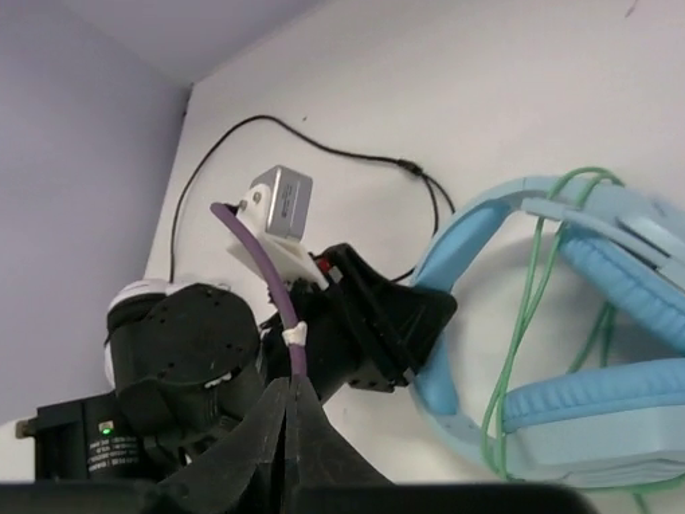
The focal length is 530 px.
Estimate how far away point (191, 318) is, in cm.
24.7
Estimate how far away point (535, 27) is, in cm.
44.1
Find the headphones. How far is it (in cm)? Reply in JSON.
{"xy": [649, 422], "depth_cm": 22.5}
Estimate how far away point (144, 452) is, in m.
0.281
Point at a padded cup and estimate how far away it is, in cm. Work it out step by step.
Location: (661, 307)
Edges: (635, 320), (664, 280)
Span in pixels = sqrt((664 - 635)^2 + (320 - 280)^2) = 49 px
True span ≈ 2.2 cm
Depth = focal length * true span / span in pixels = 530 * 2.2 / 49 = 23.8 cm
